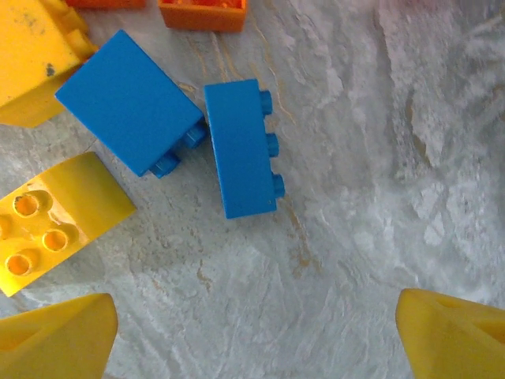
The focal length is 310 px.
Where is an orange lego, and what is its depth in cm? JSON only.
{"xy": [193, 15], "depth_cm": 11.5}
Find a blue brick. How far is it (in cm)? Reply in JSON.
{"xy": [120, 95], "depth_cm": 10.3}
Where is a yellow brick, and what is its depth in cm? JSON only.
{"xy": [44, 43], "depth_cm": 9.7}
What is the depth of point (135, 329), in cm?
14.4
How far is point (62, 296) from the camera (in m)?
0.14
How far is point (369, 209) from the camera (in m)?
0.15
